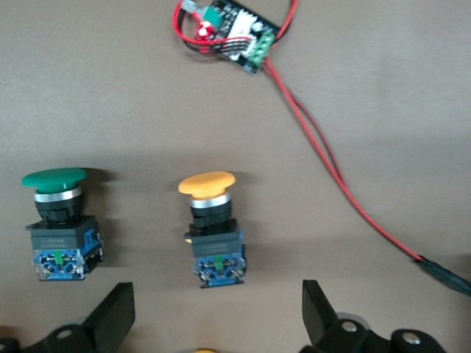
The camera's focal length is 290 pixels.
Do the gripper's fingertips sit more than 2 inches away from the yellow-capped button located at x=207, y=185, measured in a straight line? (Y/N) Y
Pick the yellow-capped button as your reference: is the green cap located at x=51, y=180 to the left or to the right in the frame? Left
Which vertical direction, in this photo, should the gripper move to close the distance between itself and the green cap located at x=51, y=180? Up
